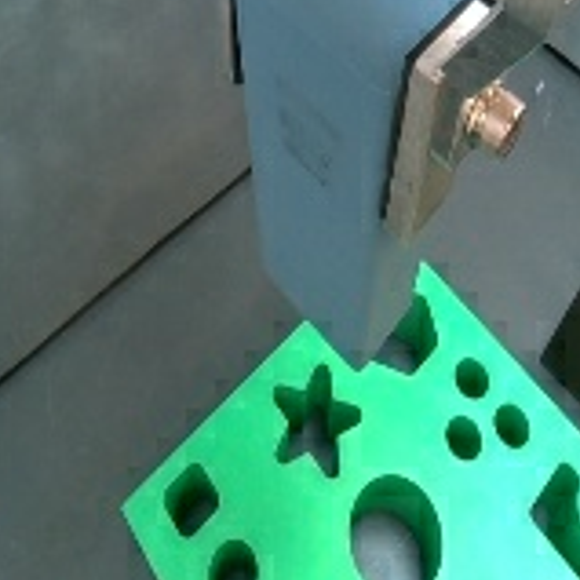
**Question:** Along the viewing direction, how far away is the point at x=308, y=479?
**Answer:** about 34.4 centimetres

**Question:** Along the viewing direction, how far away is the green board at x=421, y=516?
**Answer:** about 35.8 centimetres

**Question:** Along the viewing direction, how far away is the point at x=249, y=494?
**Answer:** about 34.0 centimetres

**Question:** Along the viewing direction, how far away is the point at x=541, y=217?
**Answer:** about 49.1 centimetres

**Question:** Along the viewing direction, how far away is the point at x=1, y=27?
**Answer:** about 42.0 centimetres

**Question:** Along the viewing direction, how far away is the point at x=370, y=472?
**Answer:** about 34.6 centimetres

